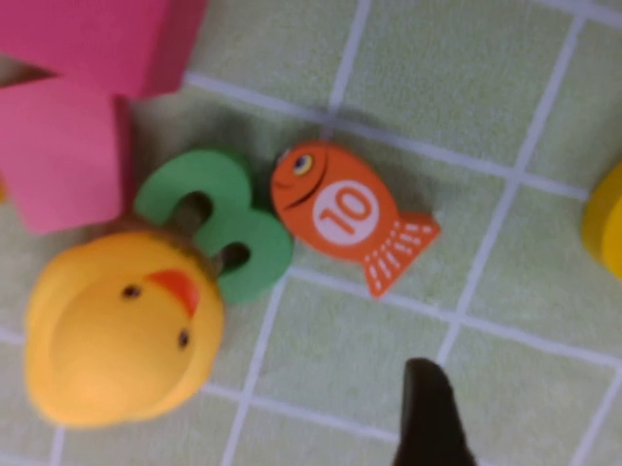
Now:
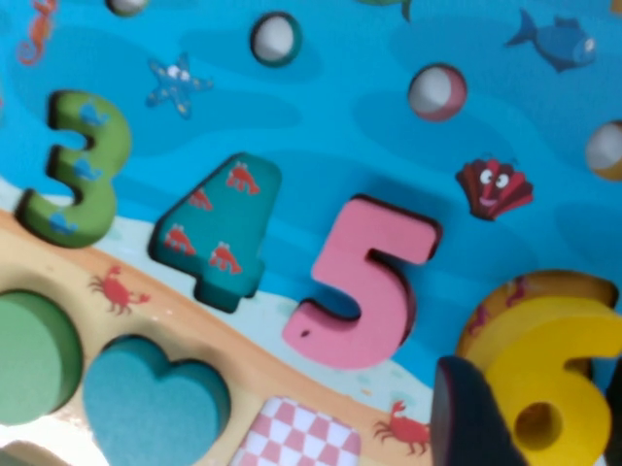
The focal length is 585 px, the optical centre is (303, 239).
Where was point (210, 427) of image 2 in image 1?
out of view
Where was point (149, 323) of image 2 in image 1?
out of view
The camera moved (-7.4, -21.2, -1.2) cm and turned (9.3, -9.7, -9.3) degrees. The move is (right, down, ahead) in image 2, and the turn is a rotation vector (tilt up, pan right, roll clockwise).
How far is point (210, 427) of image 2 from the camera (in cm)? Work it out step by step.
In image 1: out of view, so can't triangulate
Estimated depth: about 14.7 cm
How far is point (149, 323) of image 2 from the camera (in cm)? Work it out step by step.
In image 1: out of view, so can't triangulate
Estimated depth: about 15.5 cm
